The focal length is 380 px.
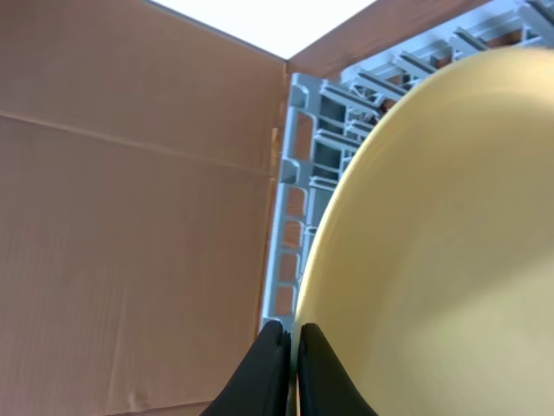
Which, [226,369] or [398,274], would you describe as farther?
[226,369]

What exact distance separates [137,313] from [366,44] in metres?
0.496

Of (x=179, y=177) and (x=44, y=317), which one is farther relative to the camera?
(x=179, y=177)

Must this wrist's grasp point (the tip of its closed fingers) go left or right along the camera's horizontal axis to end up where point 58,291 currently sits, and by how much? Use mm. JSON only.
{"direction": "left", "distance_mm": 284}

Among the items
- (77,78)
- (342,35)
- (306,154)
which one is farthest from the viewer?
(342,35)

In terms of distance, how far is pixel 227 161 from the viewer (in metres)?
0.628

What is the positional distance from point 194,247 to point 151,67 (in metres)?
0.278

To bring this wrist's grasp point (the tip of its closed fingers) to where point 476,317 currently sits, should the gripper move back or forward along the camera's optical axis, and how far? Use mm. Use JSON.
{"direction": "forward", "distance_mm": 19}

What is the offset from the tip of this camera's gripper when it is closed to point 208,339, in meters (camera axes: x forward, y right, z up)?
(0.505, -0.112, -0.175)

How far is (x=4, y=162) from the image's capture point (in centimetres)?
46.5

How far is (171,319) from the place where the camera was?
0.570 meters

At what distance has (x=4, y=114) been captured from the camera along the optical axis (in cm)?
46.6

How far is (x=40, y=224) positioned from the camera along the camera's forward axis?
48.4 centimetres

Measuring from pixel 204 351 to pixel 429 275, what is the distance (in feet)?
1.807

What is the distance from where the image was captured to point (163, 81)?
57.2cm

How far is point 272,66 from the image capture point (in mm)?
681

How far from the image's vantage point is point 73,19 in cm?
50.8

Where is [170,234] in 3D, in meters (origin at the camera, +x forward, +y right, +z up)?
(0.573, -0.160, -0.039)

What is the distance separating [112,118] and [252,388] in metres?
0.545

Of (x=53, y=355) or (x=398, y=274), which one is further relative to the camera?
(x=53, y=355)

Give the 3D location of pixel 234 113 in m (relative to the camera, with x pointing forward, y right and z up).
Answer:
(0.636, -0.070, 0.159)

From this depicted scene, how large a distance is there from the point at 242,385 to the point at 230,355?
1.973 feet

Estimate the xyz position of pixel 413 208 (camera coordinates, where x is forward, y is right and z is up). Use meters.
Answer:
(0.111, 0.041, 0.000)

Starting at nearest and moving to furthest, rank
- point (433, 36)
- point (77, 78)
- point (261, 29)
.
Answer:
point (433, 36)
point (77, 78)
point (261, 29)

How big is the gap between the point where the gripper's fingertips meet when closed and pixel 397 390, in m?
0.039

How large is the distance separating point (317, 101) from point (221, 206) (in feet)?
0.803

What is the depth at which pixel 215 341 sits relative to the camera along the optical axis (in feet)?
1.989
